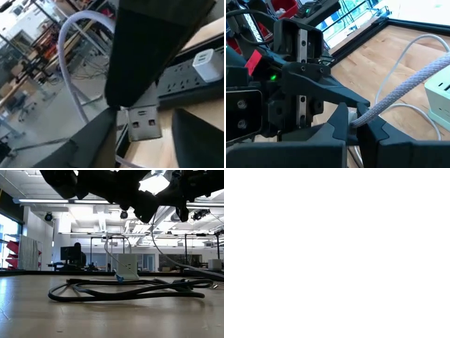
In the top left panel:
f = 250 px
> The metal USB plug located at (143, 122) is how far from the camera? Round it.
0.1 metres.
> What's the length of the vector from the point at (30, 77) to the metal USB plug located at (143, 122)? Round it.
3.9 metres.
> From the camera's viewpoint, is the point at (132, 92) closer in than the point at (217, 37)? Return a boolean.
True
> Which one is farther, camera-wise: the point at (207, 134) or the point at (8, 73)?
The point at (8, 73).
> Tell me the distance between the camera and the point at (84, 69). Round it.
3.9 metres.
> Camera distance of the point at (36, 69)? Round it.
3.7 metres.
